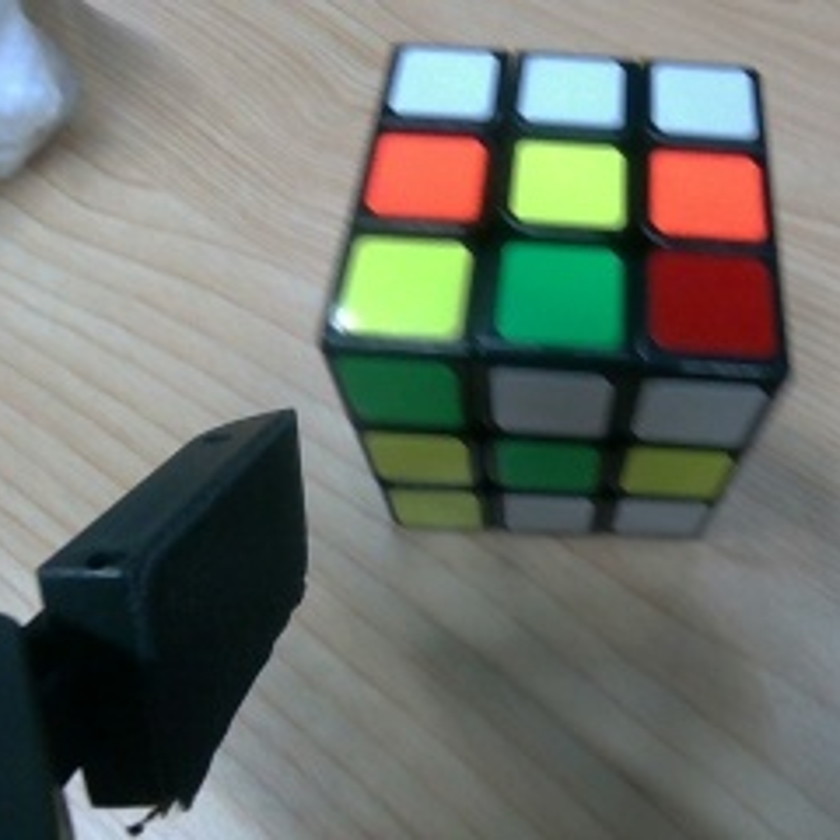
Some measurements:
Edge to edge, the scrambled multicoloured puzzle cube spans 2.1 inches.
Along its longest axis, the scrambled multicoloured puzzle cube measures 2.9 inches.
